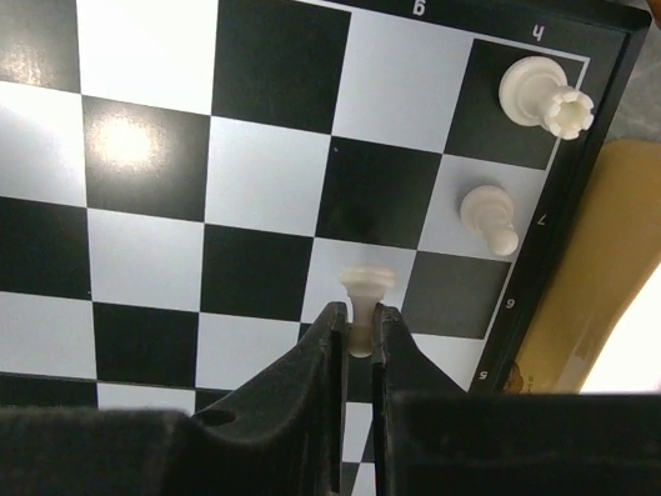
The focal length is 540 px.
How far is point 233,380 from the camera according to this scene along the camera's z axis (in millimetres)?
189

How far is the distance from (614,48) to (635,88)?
28mm

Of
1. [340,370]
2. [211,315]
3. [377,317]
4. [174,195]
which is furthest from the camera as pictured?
[211,315]

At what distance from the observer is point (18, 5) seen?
0.13m

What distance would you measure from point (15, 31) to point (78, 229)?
52 millimetres

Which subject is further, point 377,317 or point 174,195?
point 174,195

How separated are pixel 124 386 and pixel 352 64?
13.0cm

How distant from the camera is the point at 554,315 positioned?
0.558 ft

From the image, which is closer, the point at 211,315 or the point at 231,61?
the point at 231,61

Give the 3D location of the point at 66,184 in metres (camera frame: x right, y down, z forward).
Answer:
(-0.070, -0.017, 0.153)

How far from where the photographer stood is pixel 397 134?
14.7 centimetres

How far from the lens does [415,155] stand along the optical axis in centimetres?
15.0

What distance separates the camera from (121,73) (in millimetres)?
139

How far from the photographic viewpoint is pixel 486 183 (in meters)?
0.15

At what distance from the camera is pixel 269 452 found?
47mm

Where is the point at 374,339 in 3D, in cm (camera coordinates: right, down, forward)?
(1.0, 1.9, 11.6)

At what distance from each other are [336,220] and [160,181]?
49 mm

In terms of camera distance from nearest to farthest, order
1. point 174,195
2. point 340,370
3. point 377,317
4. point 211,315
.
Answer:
point 340,370 → point 377,317 → point 174,195 → point 211,315

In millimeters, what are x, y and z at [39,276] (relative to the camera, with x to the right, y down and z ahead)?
(-84, 8, 167)

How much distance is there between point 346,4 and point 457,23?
28 millimetres

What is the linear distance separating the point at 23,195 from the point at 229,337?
0.07m

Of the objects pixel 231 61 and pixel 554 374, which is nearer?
pixel 231 61

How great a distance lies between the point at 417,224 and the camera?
0.16m
